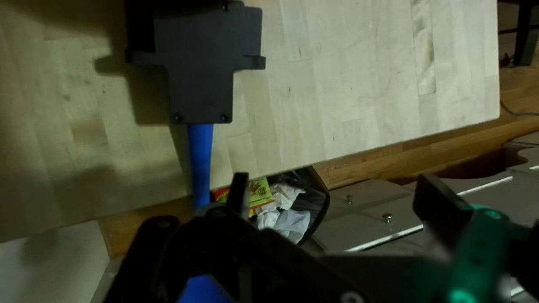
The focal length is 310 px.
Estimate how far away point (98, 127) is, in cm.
25.0
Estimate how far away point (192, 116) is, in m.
0.230
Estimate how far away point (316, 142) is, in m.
0.305
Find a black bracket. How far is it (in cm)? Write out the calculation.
Pixel: (197, 38)
Edges: (127, 61), (265, 61)
Size in pixels = 265 - 127 = 138 px
Physical size ~ 9.8 cm
Distance from the camera = focal length * physical size / size in pixels = 310 * 9.8 / 138 = 22.0 cm
